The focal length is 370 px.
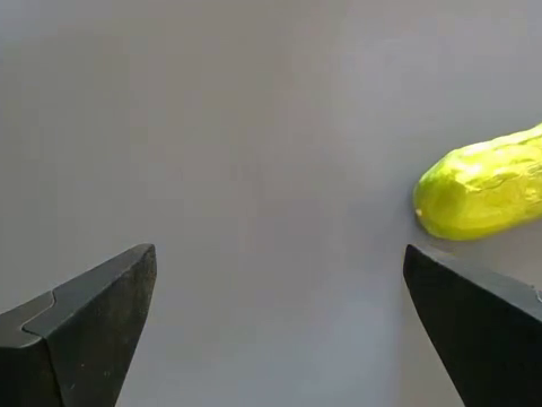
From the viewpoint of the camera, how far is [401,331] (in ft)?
0.676

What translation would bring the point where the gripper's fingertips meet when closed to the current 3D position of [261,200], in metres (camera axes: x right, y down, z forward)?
(-0.012, -0.020, 0.106)

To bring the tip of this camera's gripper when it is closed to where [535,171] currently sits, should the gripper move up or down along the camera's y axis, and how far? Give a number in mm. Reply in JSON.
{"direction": "up", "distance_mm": 34}

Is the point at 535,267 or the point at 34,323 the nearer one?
the point at 34,323

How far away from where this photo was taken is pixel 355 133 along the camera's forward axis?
0.221m

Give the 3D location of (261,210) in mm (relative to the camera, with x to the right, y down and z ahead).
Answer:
(-6, 4, 215)

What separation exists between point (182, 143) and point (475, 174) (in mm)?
160

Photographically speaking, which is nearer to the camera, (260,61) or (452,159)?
(452,159)

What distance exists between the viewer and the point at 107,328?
0.076 metres

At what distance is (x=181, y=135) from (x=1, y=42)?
14.3 centimetres

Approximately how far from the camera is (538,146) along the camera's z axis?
18.0cm

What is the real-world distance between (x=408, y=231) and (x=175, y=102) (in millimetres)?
160

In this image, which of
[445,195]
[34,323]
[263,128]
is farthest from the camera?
[263,128]

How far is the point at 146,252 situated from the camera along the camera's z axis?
9.7 cm

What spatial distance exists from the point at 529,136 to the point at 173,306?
0.682 ft

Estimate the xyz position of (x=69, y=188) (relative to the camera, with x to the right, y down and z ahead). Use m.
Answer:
(-0.127, -0.010, 0.223)

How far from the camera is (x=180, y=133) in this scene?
0.222 m

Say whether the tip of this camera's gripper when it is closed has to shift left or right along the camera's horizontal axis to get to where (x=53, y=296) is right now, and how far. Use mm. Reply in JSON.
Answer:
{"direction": "left", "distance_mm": 49}

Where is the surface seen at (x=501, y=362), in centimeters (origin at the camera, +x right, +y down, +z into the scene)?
(4.5, 3.1, 7.3)

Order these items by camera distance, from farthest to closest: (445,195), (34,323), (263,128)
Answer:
(263,128)
(445,195)
(34,323)

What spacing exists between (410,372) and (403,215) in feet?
0.287

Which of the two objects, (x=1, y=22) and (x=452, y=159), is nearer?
(x=452, y=159)

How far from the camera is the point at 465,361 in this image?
83 millimetres

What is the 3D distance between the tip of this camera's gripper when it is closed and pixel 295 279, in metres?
0.104

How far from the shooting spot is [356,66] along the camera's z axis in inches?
8.93

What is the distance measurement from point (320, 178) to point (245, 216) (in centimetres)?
5.0

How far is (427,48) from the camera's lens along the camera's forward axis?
0.751 feet
